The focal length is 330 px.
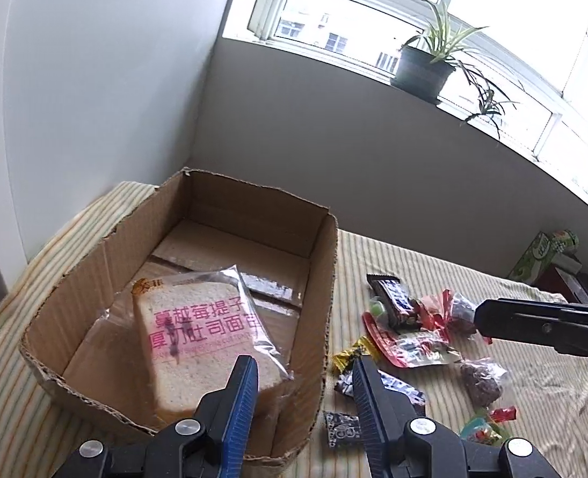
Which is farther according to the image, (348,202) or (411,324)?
(348,202)

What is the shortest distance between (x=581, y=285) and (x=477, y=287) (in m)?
0.825

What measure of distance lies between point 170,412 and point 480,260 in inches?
42.59

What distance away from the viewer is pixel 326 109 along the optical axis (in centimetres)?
74.6

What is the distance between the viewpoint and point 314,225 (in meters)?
0.344

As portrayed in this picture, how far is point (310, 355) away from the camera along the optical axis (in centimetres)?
20.7

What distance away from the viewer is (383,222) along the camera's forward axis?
91.6cm

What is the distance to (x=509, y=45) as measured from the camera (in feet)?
3.994

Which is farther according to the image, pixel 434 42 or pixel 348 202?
pixel 348 202

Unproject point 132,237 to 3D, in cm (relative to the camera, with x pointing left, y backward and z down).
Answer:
(13.5, -25.4, -0.5)

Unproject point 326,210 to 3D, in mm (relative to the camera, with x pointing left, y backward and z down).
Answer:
(-33, -335, -29)

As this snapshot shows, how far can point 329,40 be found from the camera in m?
1.311

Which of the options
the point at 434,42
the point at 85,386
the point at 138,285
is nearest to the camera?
the point at 85,386

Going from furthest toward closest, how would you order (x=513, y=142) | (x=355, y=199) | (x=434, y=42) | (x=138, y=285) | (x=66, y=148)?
1. (x=513, y=142)
2. (x=355, y=199)
3. (x=434, y=42)
4. (x=66, y=148)
5. (x=138, y=285)

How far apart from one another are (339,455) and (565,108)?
2088mm

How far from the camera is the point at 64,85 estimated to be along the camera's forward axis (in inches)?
8.48

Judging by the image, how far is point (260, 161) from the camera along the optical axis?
822mm

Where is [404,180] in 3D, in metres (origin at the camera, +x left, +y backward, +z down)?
(-0.293, -0.841, -0.161)

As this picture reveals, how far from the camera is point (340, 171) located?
833mm

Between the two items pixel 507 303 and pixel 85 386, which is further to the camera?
pixel 85 386

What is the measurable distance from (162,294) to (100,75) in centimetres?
24.5

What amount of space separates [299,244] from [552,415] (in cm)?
37.1

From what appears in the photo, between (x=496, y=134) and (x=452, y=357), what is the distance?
811 mm
